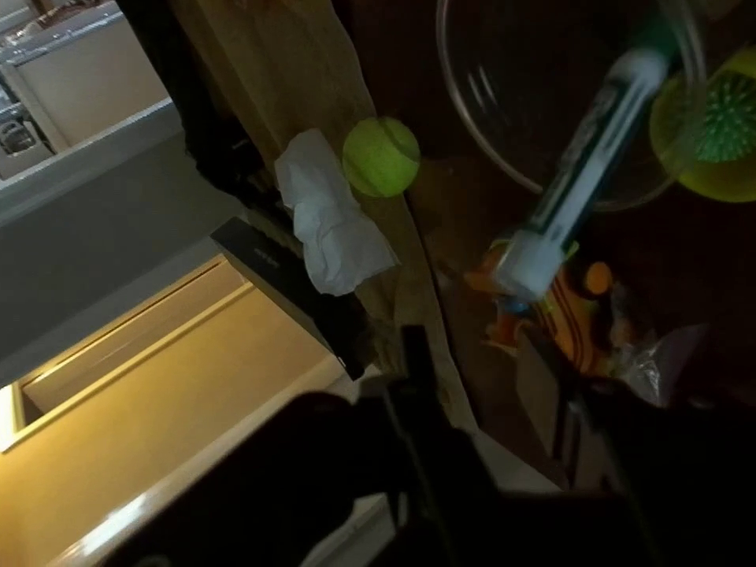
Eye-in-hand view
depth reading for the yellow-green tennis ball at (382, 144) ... 0.440m
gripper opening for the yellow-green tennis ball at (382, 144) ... 0.061m
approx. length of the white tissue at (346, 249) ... 0.158m
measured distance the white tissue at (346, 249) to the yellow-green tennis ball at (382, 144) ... 0.189m
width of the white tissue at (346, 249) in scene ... 0.074m
